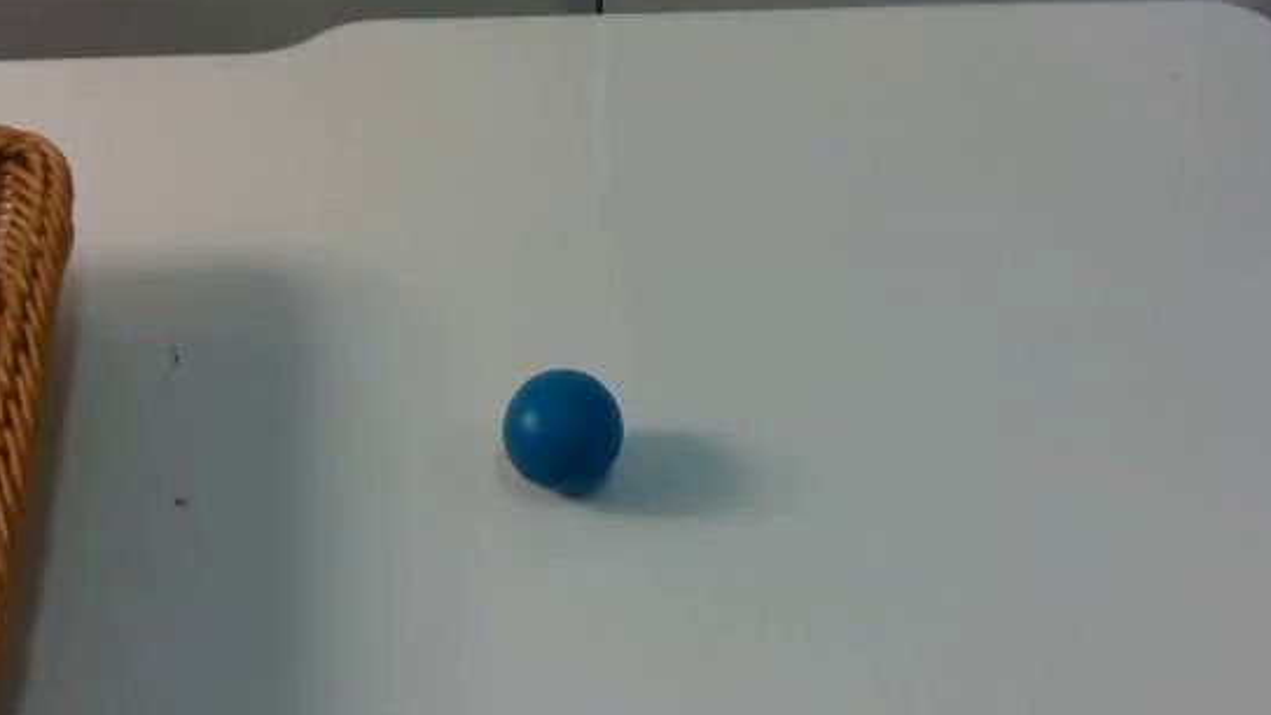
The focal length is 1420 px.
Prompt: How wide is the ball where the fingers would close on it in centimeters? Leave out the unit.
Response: 4.0

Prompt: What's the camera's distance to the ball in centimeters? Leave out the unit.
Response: 46.7

